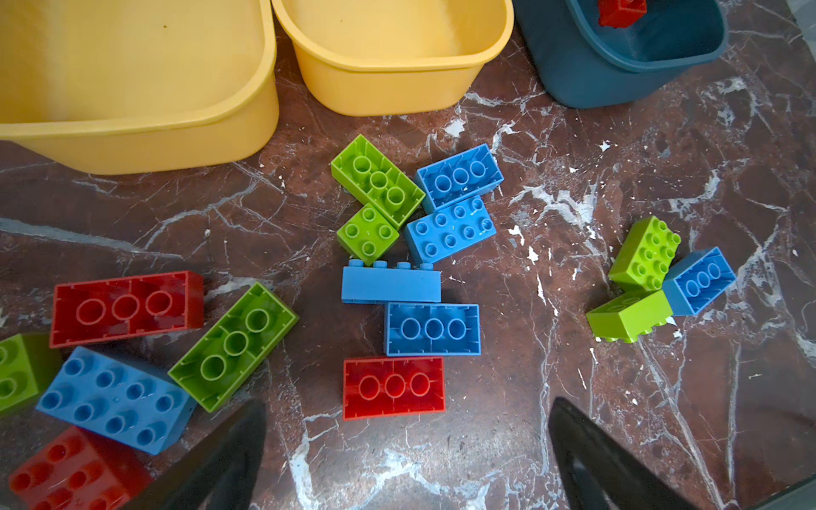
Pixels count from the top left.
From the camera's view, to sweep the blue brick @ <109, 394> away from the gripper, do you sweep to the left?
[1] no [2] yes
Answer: [2]
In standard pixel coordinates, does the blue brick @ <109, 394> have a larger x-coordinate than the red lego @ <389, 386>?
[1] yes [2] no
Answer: [2]
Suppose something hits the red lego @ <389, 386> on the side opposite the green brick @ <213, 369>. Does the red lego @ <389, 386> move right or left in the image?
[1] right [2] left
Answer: [2]
